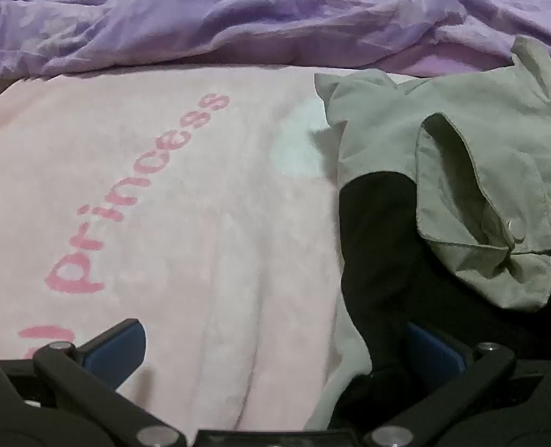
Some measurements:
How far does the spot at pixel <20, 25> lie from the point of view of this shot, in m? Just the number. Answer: 0.384
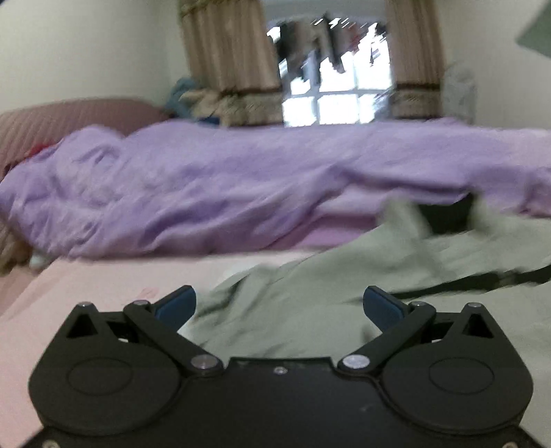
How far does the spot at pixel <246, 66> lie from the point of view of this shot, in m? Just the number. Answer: 1.859
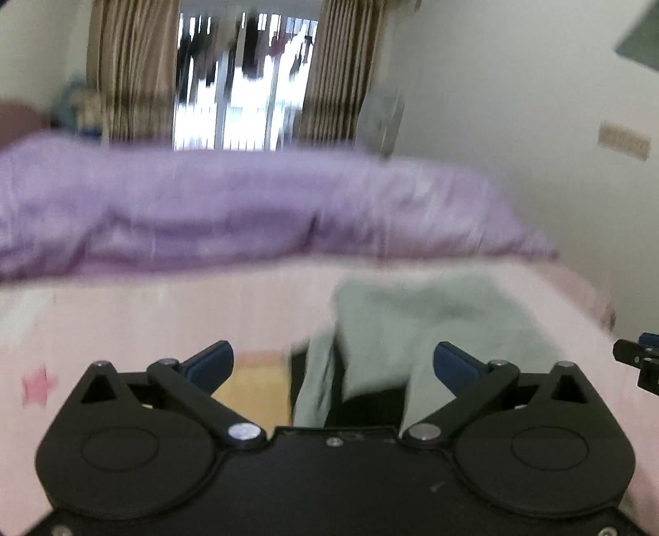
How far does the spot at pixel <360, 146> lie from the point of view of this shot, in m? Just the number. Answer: 2.377
